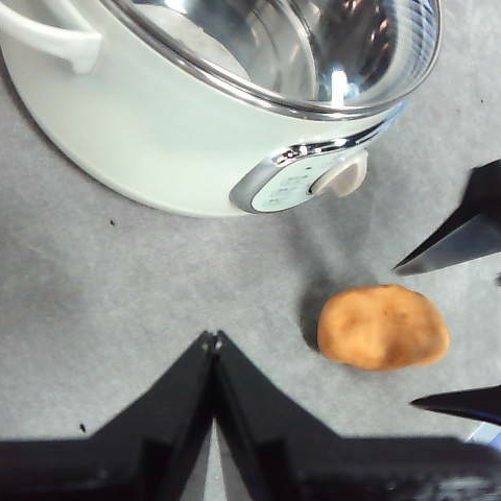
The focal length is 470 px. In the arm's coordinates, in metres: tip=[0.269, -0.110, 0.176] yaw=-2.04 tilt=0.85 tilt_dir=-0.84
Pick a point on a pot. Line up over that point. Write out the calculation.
Pot: at (174, 137)
Spot straight below the gripper: (100, 419)
Offset right in the picture: about 0.007 m
Offset up in the picture: about 0.123 m
Picture right, in the arm's axes = (cos(yaw), sin(yaw)) = (cos(-2.04), sin(-2.04)) = (-0.452, -0.892)
Picture up, in the arm's axes = (-sin(yaw), cos(yaw)) = (0.892, -0.452)
Move = offset right * picture right + offset up * picture up = 0.007 * (-0.452, -0.892) + 0.123 * (0.892, -0.452) = (0.107, -0.062) m
New position = tip + move = (0.269, -0.110) + (0.107, -0.062) = (0.376, -0.172) m
Distance to move = sqrt(0.107^2 + (-0.062)^2) = 0.124 m
Lined up already (within 0.02 m)? 0.124 >= 0.02, so no
